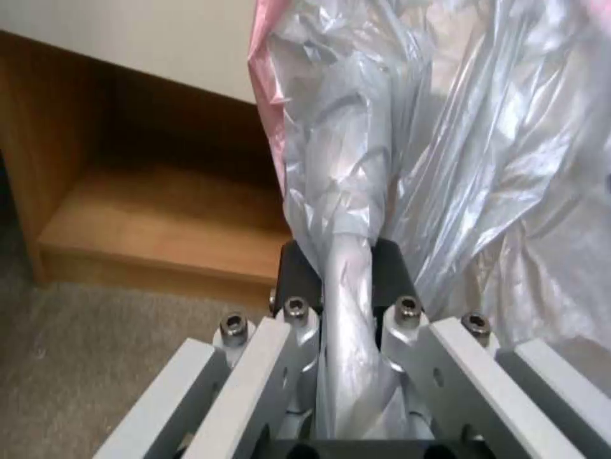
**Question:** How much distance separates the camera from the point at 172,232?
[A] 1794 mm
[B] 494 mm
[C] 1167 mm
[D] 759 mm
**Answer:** [B]

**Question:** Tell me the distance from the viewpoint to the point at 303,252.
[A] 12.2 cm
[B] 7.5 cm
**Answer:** [A]

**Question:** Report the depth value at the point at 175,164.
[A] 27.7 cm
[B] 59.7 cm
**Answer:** [B]

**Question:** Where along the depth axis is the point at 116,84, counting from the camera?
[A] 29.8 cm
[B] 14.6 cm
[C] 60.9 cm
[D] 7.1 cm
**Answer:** [C]

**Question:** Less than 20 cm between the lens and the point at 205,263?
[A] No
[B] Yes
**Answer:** [A]

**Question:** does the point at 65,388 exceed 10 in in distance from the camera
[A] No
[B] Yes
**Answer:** [B]

